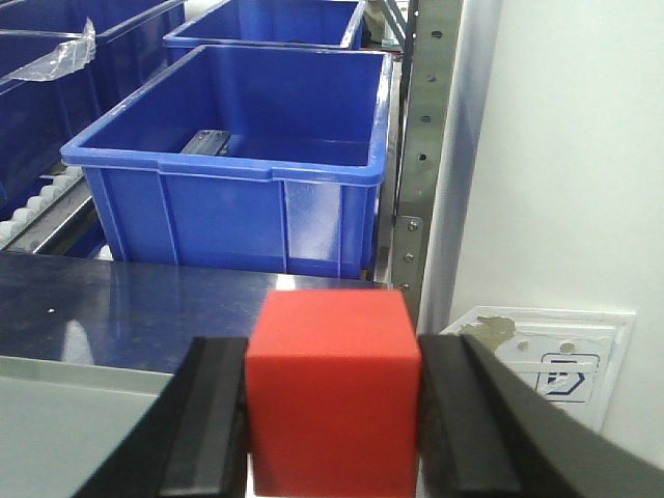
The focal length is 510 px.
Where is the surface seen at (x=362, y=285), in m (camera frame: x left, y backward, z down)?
(-0.037, -0.602, 0.065)

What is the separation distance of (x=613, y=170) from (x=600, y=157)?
0.097ft

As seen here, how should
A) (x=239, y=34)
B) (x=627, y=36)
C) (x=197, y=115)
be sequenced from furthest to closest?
1. (x=239, y=34)
2. (x=197, y=115)
3. (x=627, y=36)

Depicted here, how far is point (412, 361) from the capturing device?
92mm

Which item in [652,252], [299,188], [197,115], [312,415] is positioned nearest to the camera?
[312,415]

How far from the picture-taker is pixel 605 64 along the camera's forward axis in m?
0.678

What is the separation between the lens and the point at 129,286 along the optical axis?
56.9cm

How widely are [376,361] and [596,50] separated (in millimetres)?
719

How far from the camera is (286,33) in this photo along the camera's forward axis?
1312 millimetres

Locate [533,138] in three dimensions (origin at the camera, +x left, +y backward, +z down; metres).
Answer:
(-0.288, -0.734, -0.131)

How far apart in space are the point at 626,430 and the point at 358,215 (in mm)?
709

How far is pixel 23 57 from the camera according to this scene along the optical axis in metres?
0.965

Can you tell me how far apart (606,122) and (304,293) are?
72.3 centimetres

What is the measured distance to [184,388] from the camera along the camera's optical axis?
0.090m

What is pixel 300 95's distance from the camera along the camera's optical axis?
946 millimetres

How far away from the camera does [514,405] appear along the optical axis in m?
0.079

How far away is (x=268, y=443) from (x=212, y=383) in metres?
0.017

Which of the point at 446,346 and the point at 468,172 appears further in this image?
the point at 468,172

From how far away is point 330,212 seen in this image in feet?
1.857

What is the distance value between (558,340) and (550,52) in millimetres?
455

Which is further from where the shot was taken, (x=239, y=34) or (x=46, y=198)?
(x=239, y=34)

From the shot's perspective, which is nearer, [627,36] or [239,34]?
[627,36]

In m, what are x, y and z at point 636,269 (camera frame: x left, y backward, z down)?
(-0.469, -0.795, 0.059)
